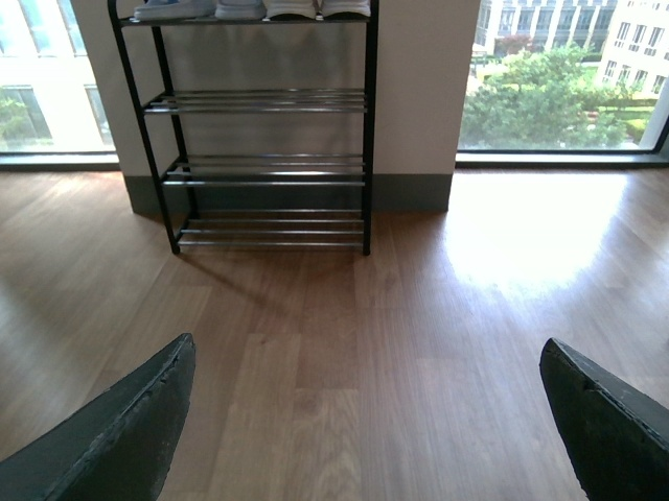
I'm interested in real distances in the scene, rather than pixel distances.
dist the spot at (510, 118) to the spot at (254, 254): 98.3cm
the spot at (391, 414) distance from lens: 67.5cm
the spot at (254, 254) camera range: 106.1cm
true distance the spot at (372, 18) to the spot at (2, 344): 93.9cm
